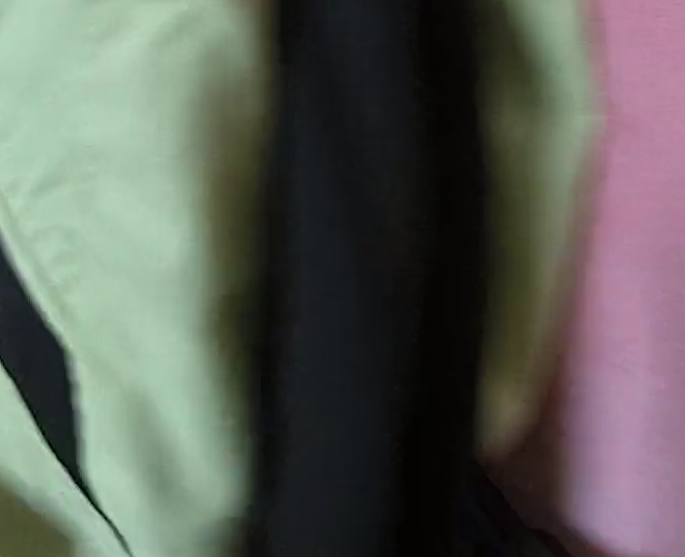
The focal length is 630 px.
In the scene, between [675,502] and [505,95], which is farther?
[505,95]

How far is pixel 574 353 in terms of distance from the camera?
0.274 feet

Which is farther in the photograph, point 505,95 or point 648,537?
point 505,95

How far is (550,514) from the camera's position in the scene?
83 mm

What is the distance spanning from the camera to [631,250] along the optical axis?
7.9 cm

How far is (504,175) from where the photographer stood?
0.092m

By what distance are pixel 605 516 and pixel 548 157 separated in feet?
0.165

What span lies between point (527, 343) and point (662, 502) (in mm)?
31

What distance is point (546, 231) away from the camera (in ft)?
0.289

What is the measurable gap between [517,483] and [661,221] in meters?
0.042

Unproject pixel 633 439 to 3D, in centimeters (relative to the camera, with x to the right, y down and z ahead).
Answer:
(4.0, 2.1, 7.6)

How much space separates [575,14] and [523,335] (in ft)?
0.158

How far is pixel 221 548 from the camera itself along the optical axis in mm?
77

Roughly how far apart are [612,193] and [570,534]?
0.047m

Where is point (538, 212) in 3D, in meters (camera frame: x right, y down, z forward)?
(0.029, -0.009, 0.089)

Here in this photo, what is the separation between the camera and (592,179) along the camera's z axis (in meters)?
0.084

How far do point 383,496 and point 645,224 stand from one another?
0.161 feet

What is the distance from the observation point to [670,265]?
0.249ft

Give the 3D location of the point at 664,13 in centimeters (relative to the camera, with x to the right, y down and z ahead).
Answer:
(5.0, -3.7, 7.8)

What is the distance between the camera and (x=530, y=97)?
9.0 cm
